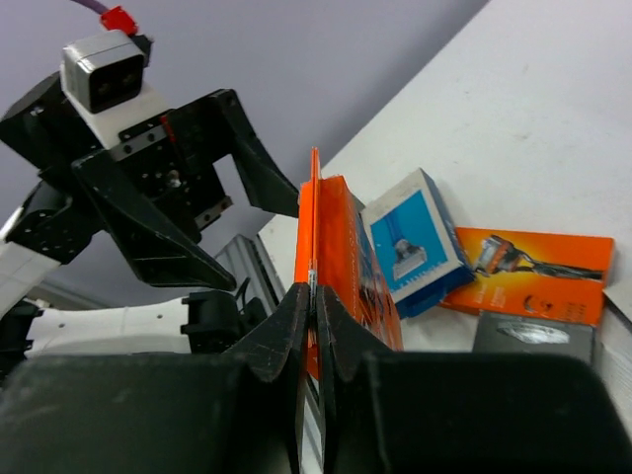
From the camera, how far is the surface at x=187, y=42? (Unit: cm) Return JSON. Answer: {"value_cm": 60.8}
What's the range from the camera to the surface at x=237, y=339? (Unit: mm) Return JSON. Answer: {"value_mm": 536}
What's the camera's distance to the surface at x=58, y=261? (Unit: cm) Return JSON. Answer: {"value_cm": 38.0}
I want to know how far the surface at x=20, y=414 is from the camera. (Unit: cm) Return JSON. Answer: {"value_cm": 3.1}
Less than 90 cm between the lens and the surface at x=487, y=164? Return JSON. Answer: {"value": true}
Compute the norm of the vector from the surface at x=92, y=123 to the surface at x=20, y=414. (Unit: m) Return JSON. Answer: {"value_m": 0.275}
